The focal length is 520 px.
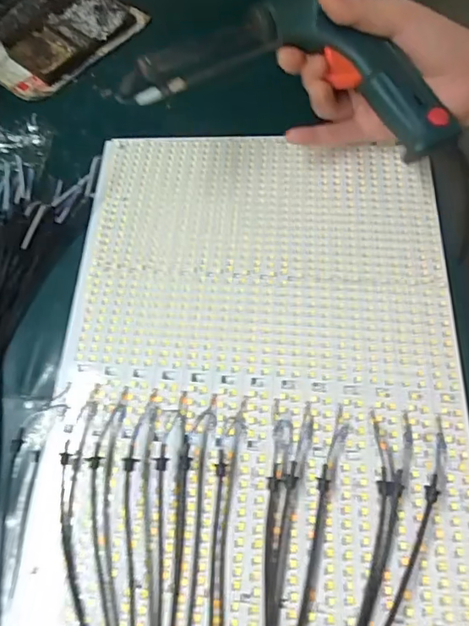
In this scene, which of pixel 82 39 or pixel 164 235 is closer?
pixel 164 235

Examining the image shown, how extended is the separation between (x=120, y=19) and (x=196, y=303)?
0.292m

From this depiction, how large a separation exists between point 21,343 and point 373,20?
1.007 ft

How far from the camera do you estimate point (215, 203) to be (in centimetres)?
37.2

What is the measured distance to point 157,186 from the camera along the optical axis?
37.9 centimetres

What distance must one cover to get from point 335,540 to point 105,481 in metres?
0.126

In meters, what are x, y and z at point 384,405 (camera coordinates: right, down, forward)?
(0.085, 0.051, 0.312)

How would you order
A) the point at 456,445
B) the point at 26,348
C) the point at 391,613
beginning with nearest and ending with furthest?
1. the point at 391,613
2. the point at 456,445
3. the point at 26,348

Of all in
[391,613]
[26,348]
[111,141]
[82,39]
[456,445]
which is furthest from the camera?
[82,39]

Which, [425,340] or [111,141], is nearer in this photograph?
[425,340]

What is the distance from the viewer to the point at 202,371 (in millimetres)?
323

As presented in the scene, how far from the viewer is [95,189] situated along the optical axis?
0.385 meters

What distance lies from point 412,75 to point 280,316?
6.96 inches

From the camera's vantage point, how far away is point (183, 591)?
27.9 cm

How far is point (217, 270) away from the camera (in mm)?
350

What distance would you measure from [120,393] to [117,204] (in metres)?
0.141

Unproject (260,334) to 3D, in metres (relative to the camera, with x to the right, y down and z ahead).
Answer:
(0.016, 0.012, 0.332)

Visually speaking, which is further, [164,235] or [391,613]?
[164,235]

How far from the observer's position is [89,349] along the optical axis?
329 millimetres

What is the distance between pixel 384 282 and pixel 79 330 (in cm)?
20.0

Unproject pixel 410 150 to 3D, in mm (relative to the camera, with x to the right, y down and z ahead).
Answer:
(112, -105, 327)

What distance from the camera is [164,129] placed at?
1.320 ft

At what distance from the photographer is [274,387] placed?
31.8cm
